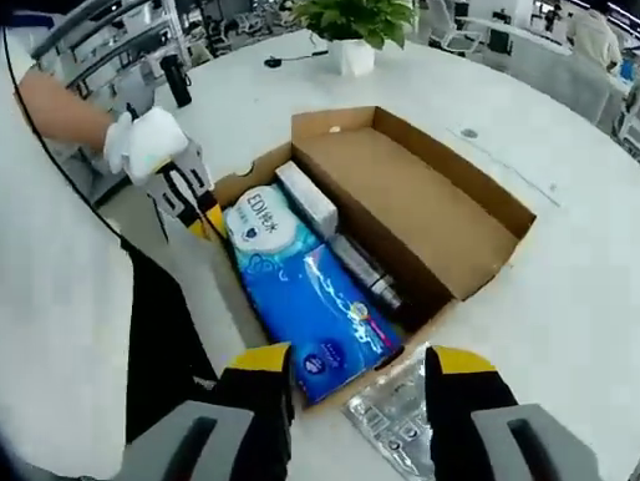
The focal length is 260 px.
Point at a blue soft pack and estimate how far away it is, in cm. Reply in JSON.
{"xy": [310, 305], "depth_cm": 23.8}
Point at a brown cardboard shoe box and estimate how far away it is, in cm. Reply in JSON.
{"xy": [435, 219], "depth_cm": 31.0}
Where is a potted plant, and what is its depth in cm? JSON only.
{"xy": [357, 16], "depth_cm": 55.3}
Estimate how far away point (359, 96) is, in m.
0.684
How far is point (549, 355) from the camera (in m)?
0.239
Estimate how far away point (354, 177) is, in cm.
33.9
